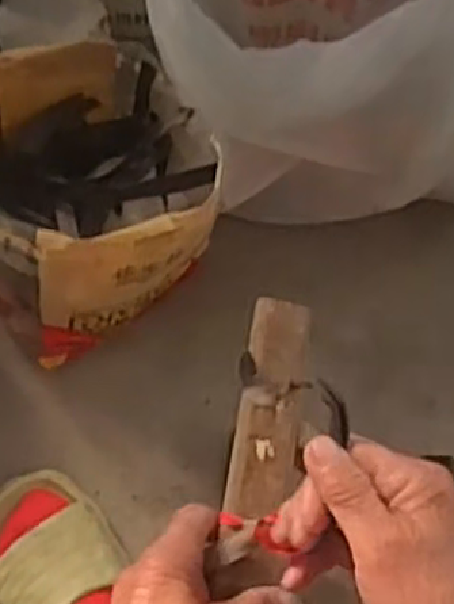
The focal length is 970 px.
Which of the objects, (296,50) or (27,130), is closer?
(296,50)

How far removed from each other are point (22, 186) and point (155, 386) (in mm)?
202

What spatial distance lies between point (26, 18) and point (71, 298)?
0.34m

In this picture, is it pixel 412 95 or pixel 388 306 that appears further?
pixel 388 306

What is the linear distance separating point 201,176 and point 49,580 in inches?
12.26

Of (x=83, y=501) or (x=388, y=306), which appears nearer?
(x=83, y=501)

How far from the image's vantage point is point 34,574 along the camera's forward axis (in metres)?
0.70

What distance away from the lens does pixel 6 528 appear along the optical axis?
0.74 metres

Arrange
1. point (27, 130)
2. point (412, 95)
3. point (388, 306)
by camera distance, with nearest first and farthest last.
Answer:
1. point (412, 95)
2. point (27, 130)
3. point (388, 306)

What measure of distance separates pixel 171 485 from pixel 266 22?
1.340ft

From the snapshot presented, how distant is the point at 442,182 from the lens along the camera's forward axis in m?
0.79

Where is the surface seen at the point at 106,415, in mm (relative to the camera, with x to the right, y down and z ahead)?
(-103, 97, 818)

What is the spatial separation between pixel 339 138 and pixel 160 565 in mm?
404

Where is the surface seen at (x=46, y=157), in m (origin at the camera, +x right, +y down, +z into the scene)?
(-0.145, -0.116, 0.777)

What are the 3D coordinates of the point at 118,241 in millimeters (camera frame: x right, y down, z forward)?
(-73, -40, 652)

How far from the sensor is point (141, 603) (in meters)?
0.46

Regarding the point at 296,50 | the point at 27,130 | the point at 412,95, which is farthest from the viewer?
the point at 27,130

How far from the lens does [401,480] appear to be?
16.64 inches

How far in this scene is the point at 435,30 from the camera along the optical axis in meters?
0.67

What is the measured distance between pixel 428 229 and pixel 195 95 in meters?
0.31

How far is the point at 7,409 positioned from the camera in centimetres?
81.1

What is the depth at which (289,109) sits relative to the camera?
2.252ft

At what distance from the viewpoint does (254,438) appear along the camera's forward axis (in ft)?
1.75
